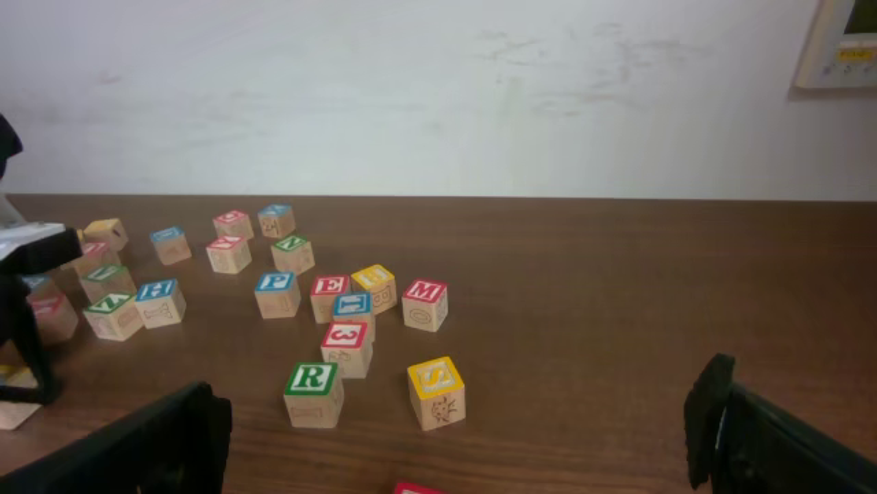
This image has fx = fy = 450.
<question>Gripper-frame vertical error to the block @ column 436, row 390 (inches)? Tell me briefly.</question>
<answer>You'd move 5 in down.</answer>
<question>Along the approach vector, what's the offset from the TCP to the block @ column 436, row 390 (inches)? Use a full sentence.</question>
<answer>Along where the gripper points, the separation between its tips and the block @ column 436, row 390 is 6 in.</answer>
